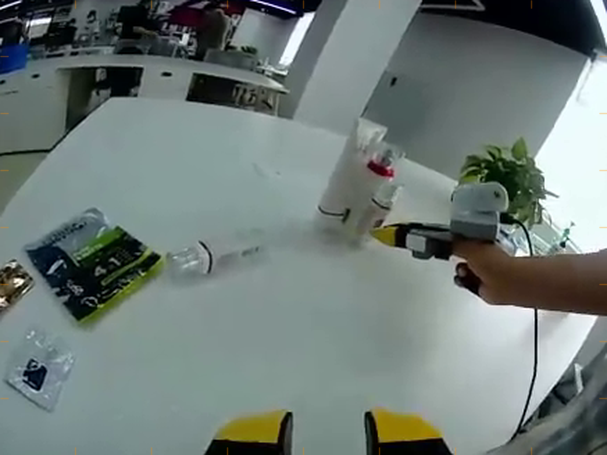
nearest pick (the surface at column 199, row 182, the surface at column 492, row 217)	surface at column 492, row 217
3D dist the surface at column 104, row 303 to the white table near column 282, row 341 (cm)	17.7
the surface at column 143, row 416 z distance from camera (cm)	15.6
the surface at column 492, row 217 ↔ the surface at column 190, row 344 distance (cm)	35.5
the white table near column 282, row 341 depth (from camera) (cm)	26.2
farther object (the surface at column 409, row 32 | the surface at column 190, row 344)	surface at column 409, row 32
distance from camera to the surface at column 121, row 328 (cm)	20.9
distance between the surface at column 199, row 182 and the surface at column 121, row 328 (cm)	29.5
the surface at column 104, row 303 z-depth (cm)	21.9
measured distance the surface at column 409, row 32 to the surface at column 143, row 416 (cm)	413.1
